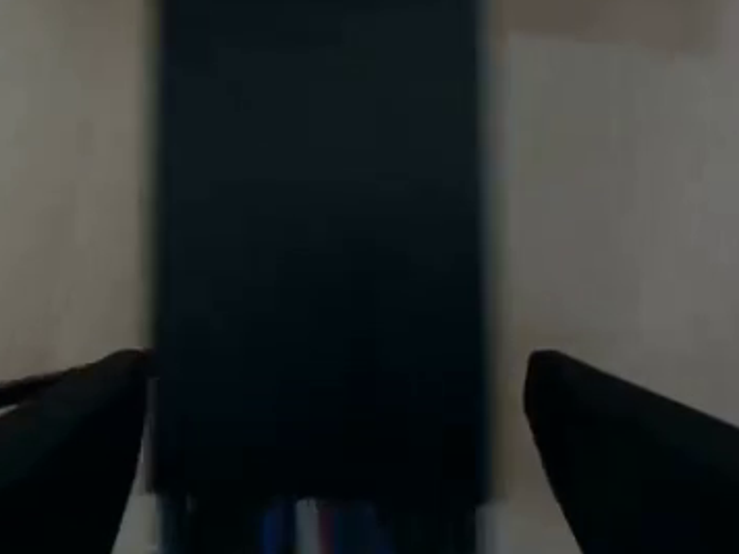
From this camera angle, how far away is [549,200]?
0.14 meters

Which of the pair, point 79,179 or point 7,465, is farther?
point 79,179

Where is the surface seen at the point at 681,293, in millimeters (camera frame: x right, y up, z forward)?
(62, -3, 143)

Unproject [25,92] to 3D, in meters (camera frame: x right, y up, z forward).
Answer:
(-0.078, 0.042, 0.142)

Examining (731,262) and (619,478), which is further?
(731,262)

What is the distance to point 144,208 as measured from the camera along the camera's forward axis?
0.464ft

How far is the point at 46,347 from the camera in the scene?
0.459 feet

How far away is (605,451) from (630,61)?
9.0cm

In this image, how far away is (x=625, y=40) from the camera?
14.6 cm

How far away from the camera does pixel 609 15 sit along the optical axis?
0.15 meters

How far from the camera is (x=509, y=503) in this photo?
0.14 m

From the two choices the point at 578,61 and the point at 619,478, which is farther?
the point at 578,61

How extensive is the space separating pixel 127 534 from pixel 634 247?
4.76 inches

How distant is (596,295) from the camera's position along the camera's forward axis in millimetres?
143

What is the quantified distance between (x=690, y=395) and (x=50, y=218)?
0.453ft

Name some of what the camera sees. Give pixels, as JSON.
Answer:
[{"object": "channel", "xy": [318, 152]}]

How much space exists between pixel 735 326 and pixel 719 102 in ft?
0.15

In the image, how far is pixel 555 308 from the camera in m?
0.14
